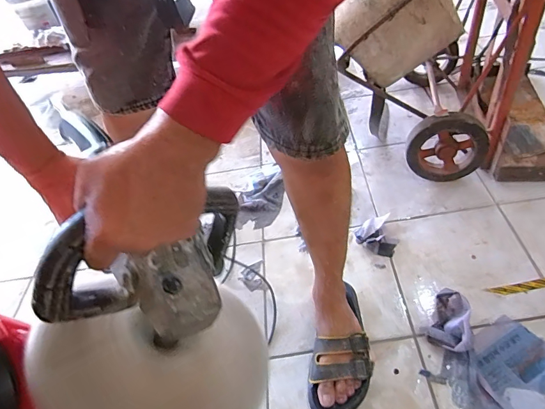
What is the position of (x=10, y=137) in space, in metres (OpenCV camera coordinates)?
(-0.259, -0.067, 0.405)

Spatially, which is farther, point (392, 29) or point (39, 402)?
point (392, 29)

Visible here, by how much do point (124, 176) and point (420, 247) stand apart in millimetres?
728

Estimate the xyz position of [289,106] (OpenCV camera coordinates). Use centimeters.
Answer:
(2.1, -11.0, 42.5)

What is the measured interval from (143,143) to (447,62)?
1.205 meters

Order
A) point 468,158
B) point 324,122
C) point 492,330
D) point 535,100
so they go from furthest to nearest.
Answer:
point 535,100 > point 468,158 > point 492,330 > point 324,122

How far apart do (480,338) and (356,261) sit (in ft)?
0.964

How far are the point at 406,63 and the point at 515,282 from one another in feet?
1.801

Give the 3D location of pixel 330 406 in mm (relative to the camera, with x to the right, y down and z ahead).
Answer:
(103, 356, 653)

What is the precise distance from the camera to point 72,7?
0.558m

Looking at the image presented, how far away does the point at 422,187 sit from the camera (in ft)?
3.198

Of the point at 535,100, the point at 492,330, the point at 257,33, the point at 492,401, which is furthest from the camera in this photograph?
the point at 535,100

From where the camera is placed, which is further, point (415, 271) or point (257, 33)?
point (415, 271)

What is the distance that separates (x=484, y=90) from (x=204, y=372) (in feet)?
3.580

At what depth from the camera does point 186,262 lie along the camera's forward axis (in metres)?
0.420

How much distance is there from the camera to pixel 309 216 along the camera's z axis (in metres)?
0.572

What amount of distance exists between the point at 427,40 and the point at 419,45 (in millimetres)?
20

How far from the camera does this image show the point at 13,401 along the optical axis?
363 mm

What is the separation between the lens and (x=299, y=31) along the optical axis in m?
0.303

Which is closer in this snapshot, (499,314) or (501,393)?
(501,393)

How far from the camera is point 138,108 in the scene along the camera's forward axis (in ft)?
2.347

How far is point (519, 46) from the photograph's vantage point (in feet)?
2.461

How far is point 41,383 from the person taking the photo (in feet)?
1.141
